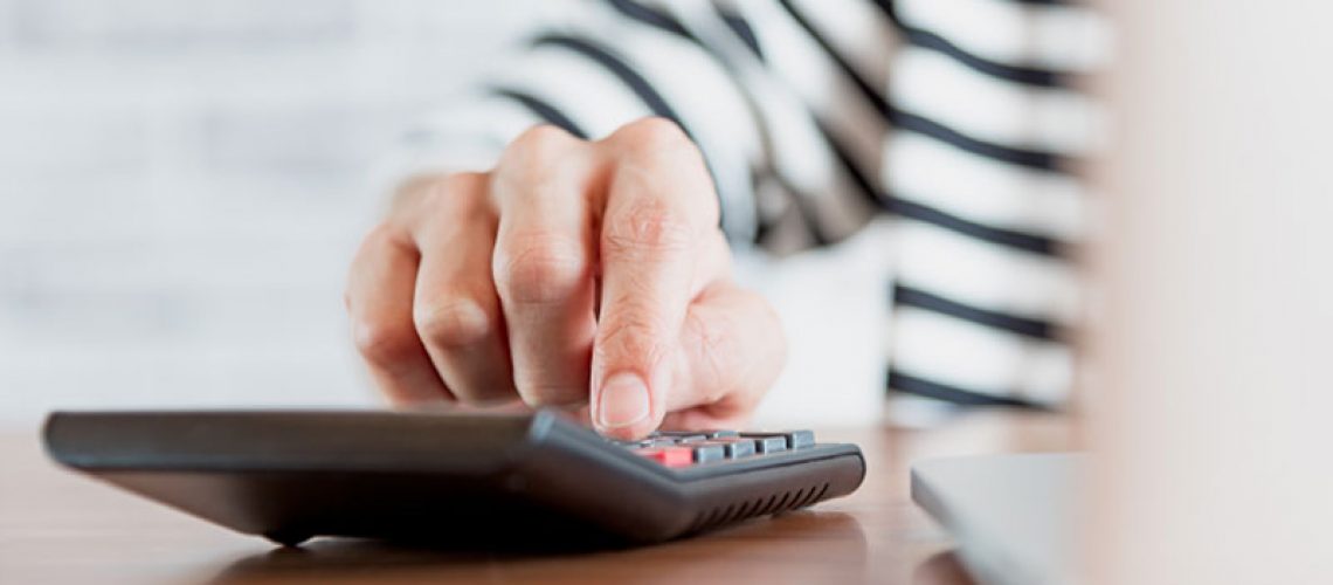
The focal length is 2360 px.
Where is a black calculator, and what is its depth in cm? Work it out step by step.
Location: (450, 470)
Edges: (50, 451), (857, 484)
Size in pixels = √((857 - 50)² + (484 - 451)²) = 808 px
True size ≈ 16.5 cm
Distance from the camera = focal length × true size / size in pixels = 2360 × 16.5 / 808 = 48.2 cm
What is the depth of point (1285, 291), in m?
0.299
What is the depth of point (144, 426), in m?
0.482
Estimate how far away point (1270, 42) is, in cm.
30.5
